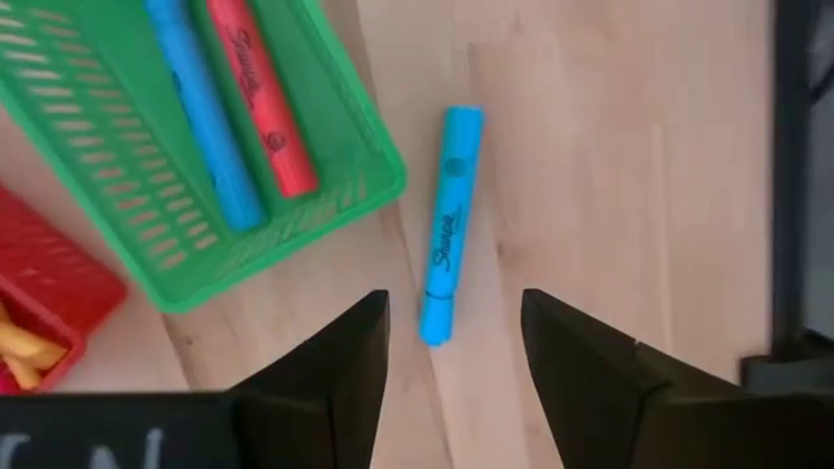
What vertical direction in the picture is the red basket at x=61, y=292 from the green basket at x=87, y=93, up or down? down
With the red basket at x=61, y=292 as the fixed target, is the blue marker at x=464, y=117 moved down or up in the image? down
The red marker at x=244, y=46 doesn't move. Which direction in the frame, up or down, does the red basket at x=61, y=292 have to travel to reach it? up
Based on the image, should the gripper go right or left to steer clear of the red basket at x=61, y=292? right
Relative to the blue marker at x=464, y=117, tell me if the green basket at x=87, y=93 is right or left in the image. left
